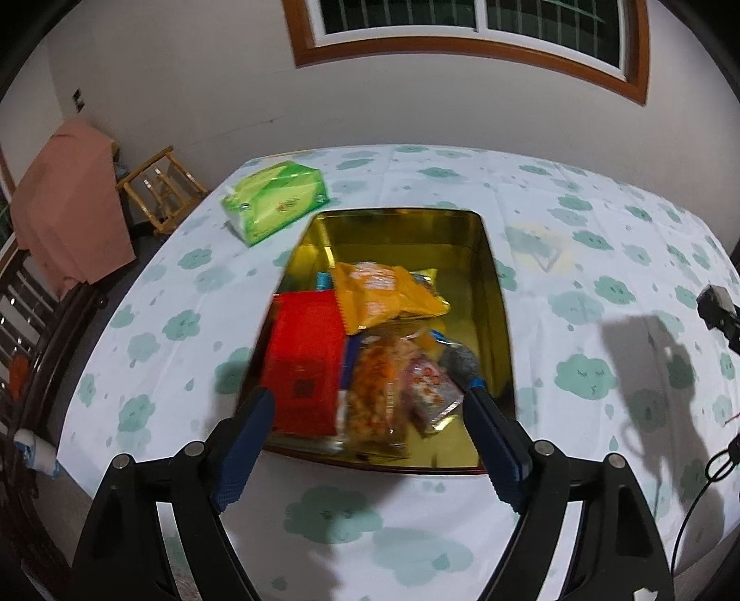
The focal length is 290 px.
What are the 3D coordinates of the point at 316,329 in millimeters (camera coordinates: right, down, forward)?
(-36, 10, 195)

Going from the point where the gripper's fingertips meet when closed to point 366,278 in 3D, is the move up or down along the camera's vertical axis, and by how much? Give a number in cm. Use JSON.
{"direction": "up", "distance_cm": 6.1}

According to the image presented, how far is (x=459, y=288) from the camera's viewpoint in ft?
0.87

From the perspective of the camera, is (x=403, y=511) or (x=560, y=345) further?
(x=560, y=345)

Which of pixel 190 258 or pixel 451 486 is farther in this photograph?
pixel 190 258

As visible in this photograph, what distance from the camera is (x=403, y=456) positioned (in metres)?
0.17

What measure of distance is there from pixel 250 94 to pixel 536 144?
1.29 meters

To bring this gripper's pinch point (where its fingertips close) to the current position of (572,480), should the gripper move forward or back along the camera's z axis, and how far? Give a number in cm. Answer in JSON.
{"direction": "back", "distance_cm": 7.6}

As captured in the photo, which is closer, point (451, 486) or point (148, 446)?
point (451, 486)

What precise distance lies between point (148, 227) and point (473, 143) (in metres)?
2.38

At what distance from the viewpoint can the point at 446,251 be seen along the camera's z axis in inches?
11.67

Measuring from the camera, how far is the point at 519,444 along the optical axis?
72 mm

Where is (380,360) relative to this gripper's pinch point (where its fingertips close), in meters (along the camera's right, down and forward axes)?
(0.008, -0.005, 0.054)

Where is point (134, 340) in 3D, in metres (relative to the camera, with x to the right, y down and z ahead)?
(-0.307, 0.035, 0.279)

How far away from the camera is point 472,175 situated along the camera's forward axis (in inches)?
16.00

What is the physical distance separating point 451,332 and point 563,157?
124.0 cm

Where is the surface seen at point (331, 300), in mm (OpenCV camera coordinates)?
(-27, -10, 209)

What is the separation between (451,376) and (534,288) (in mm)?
147

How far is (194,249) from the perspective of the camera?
1.237ft

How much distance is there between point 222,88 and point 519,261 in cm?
148.6

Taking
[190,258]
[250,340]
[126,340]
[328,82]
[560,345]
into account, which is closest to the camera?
[560,345]

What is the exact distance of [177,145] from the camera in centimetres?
115.5

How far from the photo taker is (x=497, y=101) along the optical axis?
0.81 m

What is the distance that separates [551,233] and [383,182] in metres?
0.26

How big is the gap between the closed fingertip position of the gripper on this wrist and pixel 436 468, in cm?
6.0

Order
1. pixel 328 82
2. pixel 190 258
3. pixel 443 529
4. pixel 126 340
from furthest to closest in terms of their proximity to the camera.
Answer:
1. pixel 328 82
2. pixel 190 258
3. pixel 126 340
4. pixel 443 529

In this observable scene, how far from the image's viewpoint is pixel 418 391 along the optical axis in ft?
0.61
